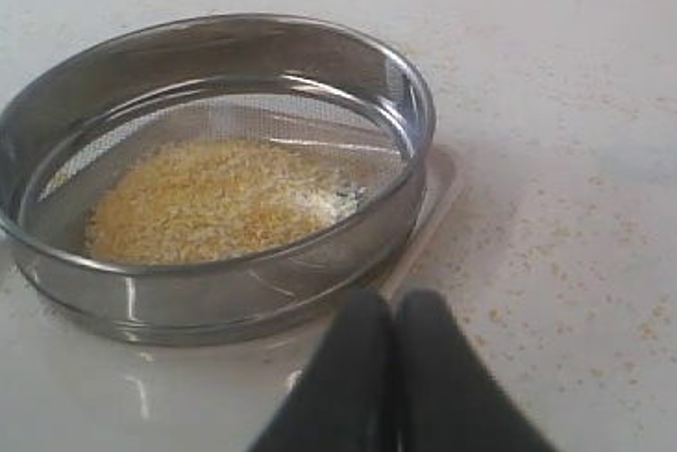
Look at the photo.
Tell me whether the jaws would still fall short of the white tray at pixel (74,434) once pushed 30 cm along their axis. No.
Tell me whether the jaws would still fall short of the sieve at pixel (322,91) once pushed 69 cm along their axis. No.
In this wrist-cam shot, is the sieve at pixel (322,91) on the left or the right side of the fingers? Tell me briefly. I'd say left.
which direction should the robot hand go, and how much, to face the white tray at pixel (74,434) straight on
Tell me briefly. Roughly 11.0 cm left and 15.3 cm down.
